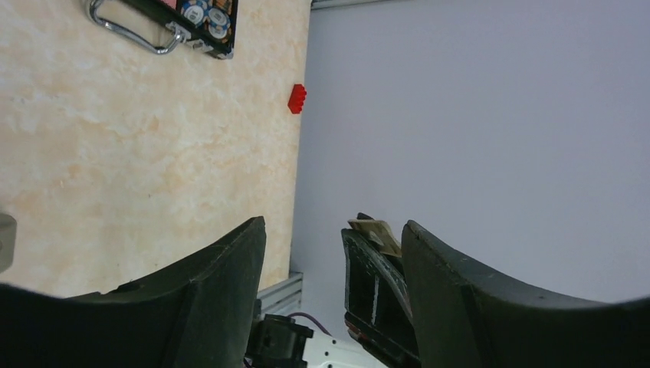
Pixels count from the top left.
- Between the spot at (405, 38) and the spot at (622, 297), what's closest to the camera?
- The spot at (622, 297)
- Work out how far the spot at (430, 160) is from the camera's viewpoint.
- 77.6 cm
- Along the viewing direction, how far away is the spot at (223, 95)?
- 54.1 cm
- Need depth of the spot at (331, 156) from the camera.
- 86.4 cm
